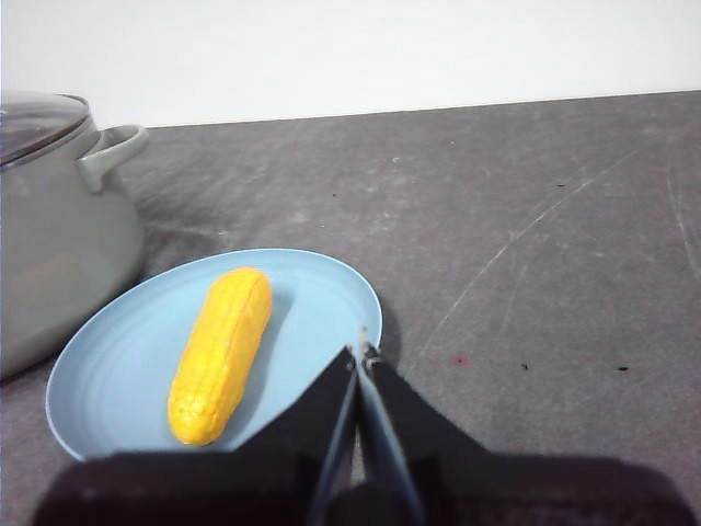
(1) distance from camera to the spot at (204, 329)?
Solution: 293 millimetres.
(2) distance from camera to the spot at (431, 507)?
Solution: 63 millimetres.
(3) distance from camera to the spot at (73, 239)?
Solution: 322 millimetres.
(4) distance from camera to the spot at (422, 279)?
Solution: 377 millimetres.
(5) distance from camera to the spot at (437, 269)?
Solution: 385 millimetres.
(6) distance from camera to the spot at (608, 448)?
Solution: 240 millimetres.
